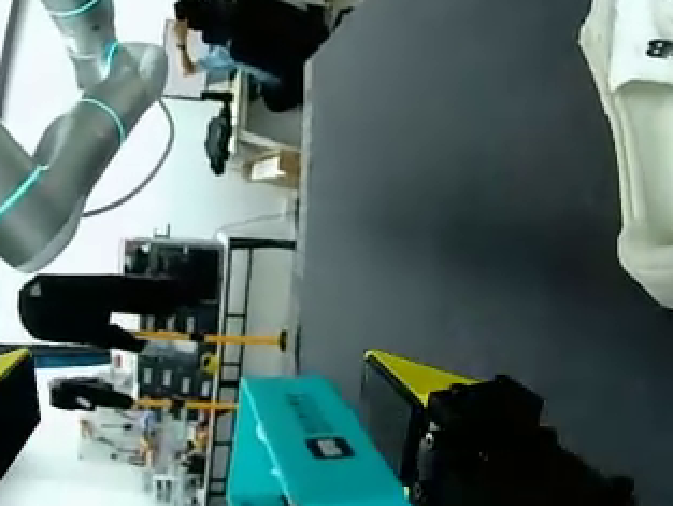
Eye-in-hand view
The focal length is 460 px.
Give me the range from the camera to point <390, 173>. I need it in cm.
The depth is 64.3 cm.
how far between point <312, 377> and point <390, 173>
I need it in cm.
I'd say 41.2 cm.
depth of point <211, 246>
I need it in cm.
Around 284.4 cm.
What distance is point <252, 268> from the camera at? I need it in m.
It's about 3.429 m away.
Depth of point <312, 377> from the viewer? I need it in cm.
83.9 cm from the camera.
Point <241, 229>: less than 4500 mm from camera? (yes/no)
Yes.
